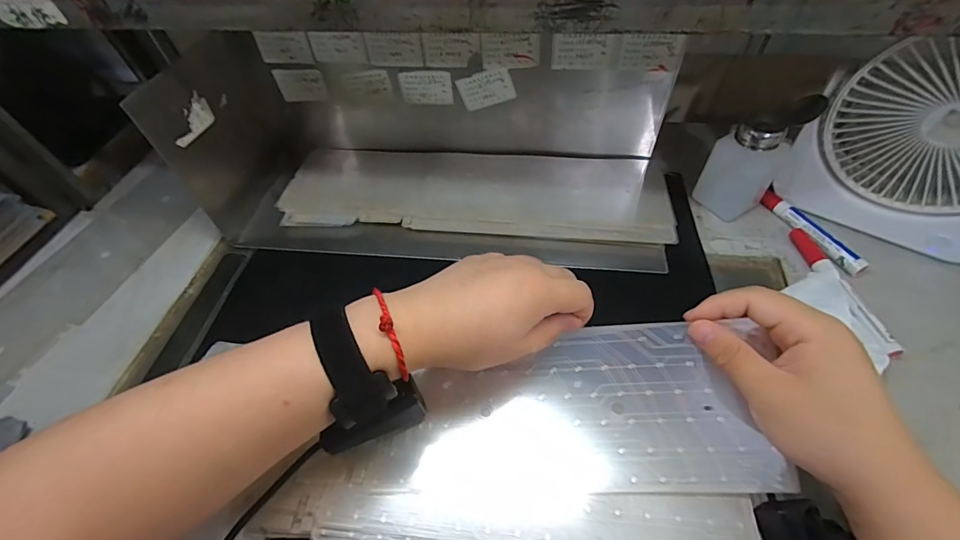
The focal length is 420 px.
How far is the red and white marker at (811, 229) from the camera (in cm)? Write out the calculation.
Edge pixels: (763, 194), (862, 271)
True size across the line of sight: about 12.8 cm
Size in the image = sqrt((862 - 763)^2 + (271 - 194)^2) = 125 px
Distance from the camera = focal length * true size / size in the image = 420 * 12.8 / 125 = 43.0 cm
